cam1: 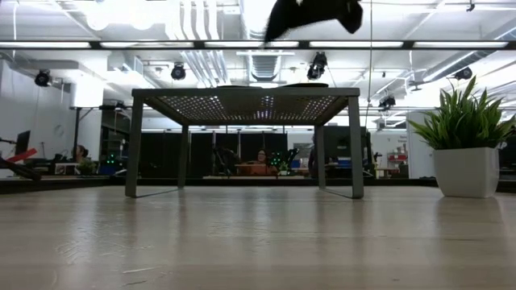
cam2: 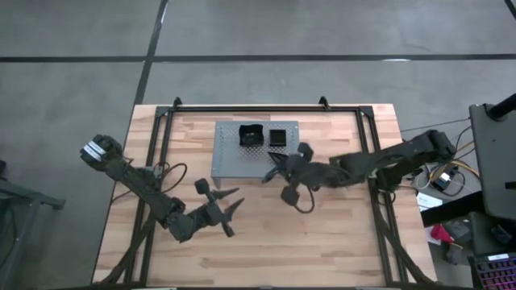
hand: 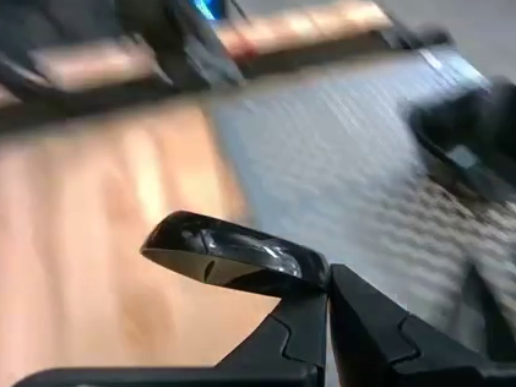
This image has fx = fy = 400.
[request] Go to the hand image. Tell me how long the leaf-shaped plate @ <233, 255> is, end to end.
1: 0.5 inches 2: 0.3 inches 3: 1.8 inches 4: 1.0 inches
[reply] 3
